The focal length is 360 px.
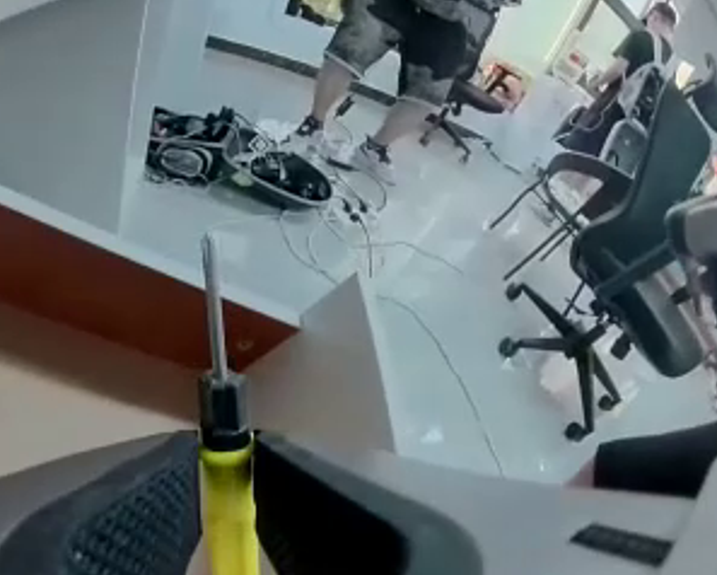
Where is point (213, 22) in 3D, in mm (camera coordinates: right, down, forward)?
(-891, -1891, 2068)

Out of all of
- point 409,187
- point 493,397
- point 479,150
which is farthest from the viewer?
point 479,150

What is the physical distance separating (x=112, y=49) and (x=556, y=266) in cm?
246.1

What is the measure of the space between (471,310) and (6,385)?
145.9cm

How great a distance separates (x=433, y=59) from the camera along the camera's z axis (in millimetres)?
1415

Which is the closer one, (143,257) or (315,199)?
(143,257)

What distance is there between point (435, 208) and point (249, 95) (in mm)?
1206

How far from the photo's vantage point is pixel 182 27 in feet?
3.563

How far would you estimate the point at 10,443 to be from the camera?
142 millimetres

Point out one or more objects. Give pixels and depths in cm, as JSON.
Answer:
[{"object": "screwdriver", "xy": [230, 523], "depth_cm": 10.4}, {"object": "open drawer", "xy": [44, 266], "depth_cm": 16.2}]

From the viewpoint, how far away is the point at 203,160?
105.0cm

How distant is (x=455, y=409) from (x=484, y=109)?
222.0cm

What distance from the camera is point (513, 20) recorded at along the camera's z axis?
2.929 metres

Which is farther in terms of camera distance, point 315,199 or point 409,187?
point 409,187

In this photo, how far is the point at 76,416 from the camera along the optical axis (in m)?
0.181

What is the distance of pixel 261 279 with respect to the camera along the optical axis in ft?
3.296

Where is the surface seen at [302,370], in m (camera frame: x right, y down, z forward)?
(-0.034, 0.054, 0.236)

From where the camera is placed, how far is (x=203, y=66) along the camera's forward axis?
1904mm
